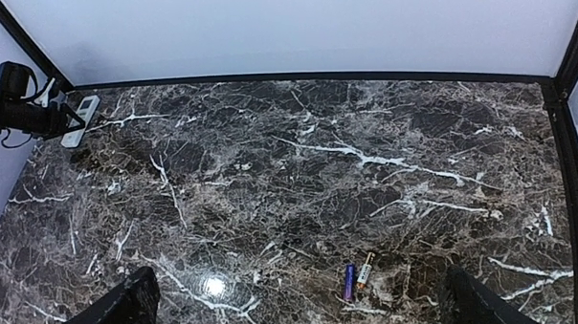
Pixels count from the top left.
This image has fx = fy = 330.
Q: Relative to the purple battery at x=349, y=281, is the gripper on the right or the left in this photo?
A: Left.
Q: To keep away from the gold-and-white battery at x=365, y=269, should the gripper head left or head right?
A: Left.
